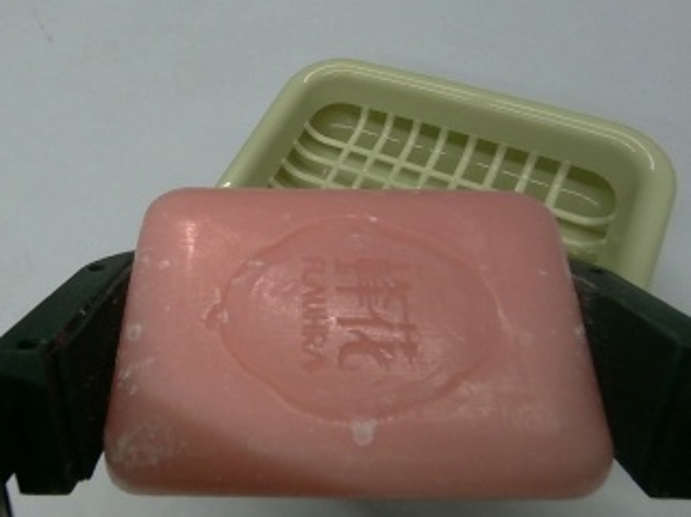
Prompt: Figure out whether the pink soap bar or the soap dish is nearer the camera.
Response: The pink soap bar

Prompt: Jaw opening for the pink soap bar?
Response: 4.7 centimetres

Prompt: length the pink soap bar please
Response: 7.2 centimetres

